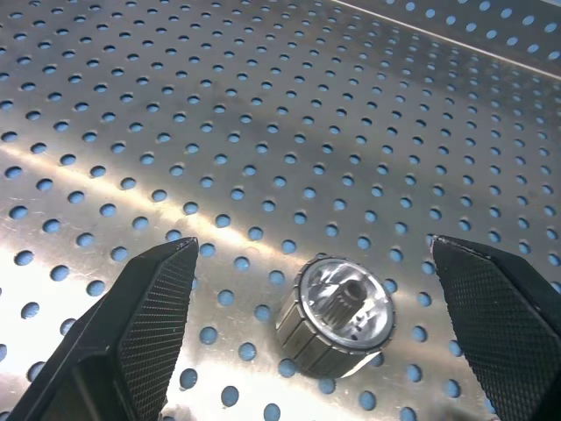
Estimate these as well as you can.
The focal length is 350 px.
**Find the depth of the roller at pixel (337, 316). (in cm) Tell me briefly.**
It's 11.3 centimetres away.

**For this photo, is pixel (370, 59) or pixel (227, 146) closer to the camera? Tell me briefly.**
I'd say pixel (227, 146).

**What is the depth value of pixel (540, 147)? (in cm) Tell me briefly.**
The depth is 23.0 centimetres.

**Estimate the distance between the camera and pixel (59, 166). (in cm) Tell me briefly.**
Depth: 16.0 centimetres.

**Work out how far the roller at pixel (337, 316) is from pixel (504, 198). (in cm) Tell me briefly.**
Roughly 15.0 centimetres in a straight line.

